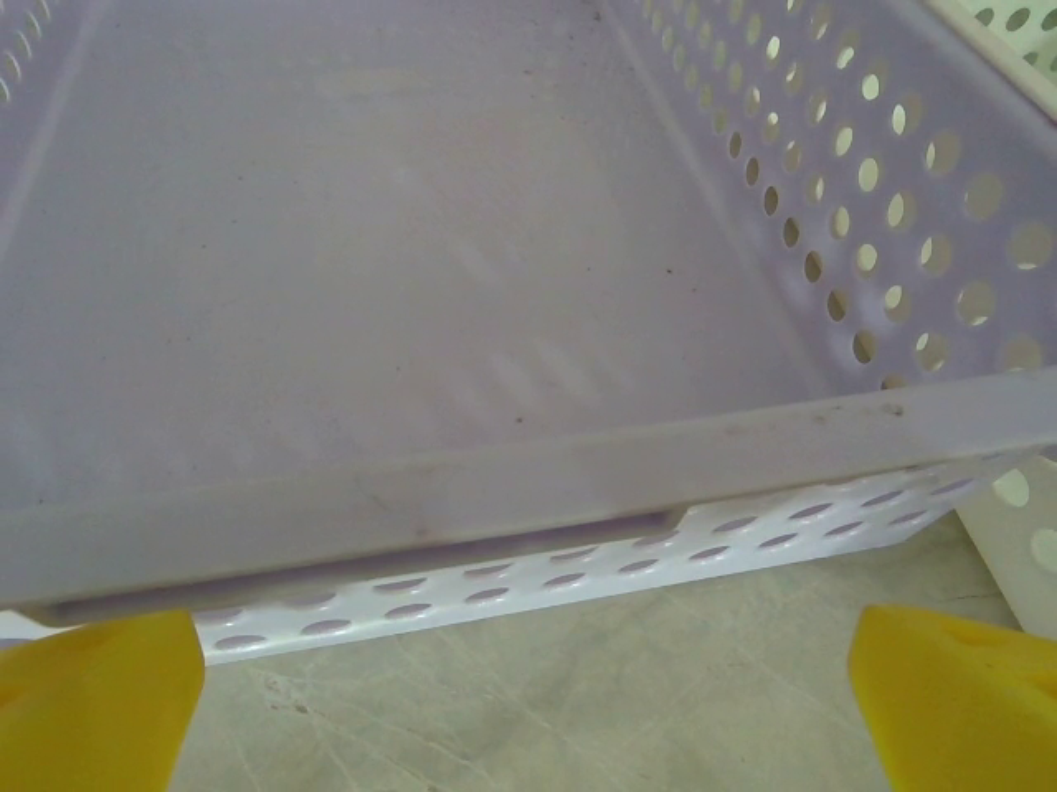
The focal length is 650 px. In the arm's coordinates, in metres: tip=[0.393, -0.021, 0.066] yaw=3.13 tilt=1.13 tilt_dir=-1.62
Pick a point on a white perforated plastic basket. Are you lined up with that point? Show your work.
White perforated plastic basket: pixel (420, 314)
Where the gripper would land if it went straight down: (508, 720)
Gap right in the image ≈ -0.026 m
Gap up in the image ≈ 0.108 m
Image right, in the arm's axes = (cos(yaw), sin(yaw)) = (cos(3.13), sin(3.13)) = (-1.000, 0.012)
Image up, in the arm's axes = (-sin(yaw), cos(yaw)) = (-0.012, -1.000)
Move = gap right × image right + gap up × image up = -0.026 × (-1.000, 0.012) + 0.108 × (-0.012, -1.000) = (0.025, -0.108) m
New position = tip + move = (0.393, -0.021) + (0.025, -0.108) = (0.418, -0.129) m
Distance to move = √(0.025² + (-0.108)²) = 0.111 m
Lined up (within 0.02 m)? 0.111 ≥ 0.02, so no
